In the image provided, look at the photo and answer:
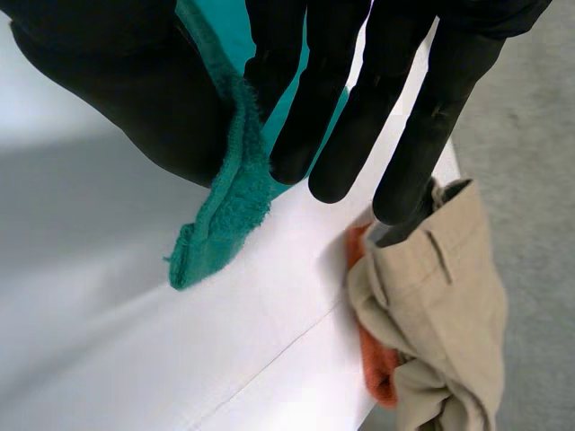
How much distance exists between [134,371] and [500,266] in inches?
27.39

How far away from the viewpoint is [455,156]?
67.8 centimetres

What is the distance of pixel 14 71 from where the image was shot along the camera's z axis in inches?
7.53

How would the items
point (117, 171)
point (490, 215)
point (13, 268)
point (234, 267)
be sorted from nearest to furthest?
1. point (13, 268)
2. point (117, 171)
3. point (234, 267)
4. point (490, 215)

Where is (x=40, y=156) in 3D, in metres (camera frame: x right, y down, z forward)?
(-0.136, -0.031, 0.197)

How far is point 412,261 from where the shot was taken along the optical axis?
0.27 meters

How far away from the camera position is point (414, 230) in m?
0.28

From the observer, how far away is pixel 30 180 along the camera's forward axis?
0.19 m

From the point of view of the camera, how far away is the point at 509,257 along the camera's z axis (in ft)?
2.20

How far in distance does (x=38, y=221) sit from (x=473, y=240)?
0.33m

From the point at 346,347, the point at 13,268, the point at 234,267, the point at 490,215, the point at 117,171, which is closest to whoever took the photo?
the point at 13,268

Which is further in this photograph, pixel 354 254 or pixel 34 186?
pixel 354 254

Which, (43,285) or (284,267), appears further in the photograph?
(284,267)

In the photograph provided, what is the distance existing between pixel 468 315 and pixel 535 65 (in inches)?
18.89

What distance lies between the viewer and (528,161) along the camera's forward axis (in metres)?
0.60

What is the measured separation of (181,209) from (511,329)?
0.74 metres

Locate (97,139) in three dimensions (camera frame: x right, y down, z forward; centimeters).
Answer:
(-11.6, -4.5, 21.8)

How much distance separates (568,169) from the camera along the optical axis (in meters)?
0.57

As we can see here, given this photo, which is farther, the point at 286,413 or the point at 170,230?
the point at 286,413

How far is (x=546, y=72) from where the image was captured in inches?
21.70

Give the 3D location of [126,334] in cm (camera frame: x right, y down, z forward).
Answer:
(-9.8, 7.6, 21.8)

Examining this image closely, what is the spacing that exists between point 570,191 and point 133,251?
67.1 cm

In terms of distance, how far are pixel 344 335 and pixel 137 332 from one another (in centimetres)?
21.5
